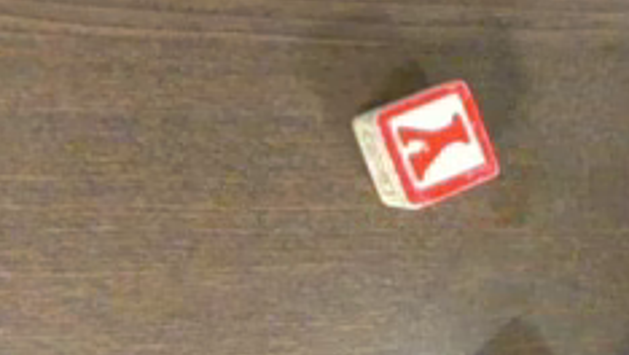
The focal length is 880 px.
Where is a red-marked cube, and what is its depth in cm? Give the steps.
Pixel: (420, 135)
Endpoints: (408, 99), (445, 197)
Size in the image = √((445 - 408)² + (197 - 99)²) = 105 px
True size ≈ 3.0 cm
Depth = focal length × true size / size in the image = 880 × 3.0 / 105 = 25.1 cm
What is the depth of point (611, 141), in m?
0.293
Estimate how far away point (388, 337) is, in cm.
27.9
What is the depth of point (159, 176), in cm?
27.5
